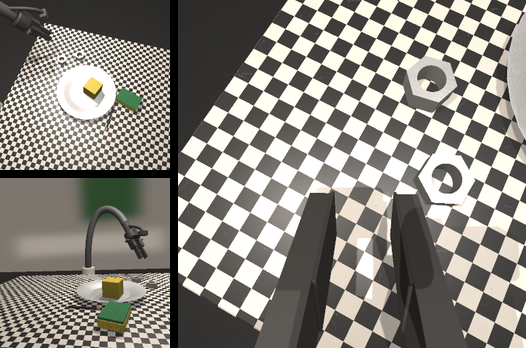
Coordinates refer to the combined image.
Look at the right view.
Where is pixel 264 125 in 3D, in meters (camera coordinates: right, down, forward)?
(-0.078, -0.043, 0.223)

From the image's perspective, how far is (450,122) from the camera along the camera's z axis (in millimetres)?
218

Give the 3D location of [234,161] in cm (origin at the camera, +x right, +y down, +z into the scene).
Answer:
(-10.0, -1.0, 21.7)

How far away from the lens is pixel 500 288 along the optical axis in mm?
190

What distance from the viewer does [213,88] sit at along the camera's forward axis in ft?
3.817

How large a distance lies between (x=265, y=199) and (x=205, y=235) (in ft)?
0.178

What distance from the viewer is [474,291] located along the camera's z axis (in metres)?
0.190

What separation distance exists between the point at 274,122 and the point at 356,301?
6.52 inches

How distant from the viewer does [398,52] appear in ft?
0.764

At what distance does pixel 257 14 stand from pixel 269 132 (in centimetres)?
131.5

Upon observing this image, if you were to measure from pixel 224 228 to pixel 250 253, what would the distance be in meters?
0.030

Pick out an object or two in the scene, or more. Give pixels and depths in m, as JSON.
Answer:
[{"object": "nut", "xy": [456, 175], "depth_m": 0.197}]

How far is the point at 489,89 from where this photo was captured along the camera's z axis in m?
0.223

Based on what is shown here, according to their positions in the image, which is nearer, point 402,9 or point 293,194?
point 293,194

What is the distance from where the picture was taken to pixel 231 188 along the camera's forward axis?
21.3cm

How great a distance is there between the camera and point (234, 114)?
226mm
